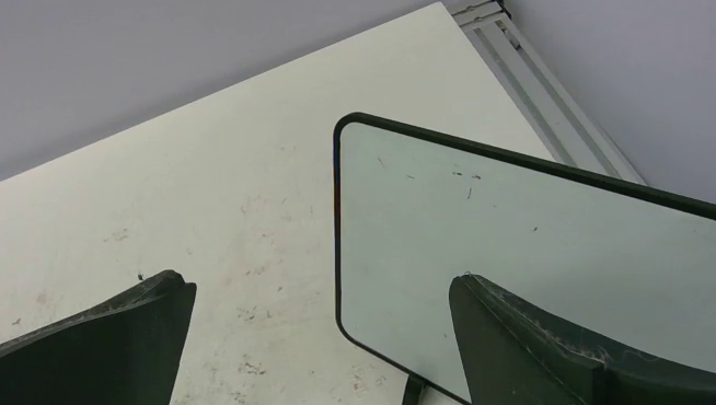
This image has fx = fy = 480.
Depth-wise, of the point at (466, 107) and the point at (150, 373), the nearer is the point at (150, 373).
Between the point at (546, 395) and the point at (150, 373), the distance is 3.4 inches.
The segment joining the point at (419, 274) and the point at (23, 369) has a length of 11.2 inches.
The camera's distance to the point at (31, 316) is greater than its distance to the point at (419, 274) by 8.3 inches.
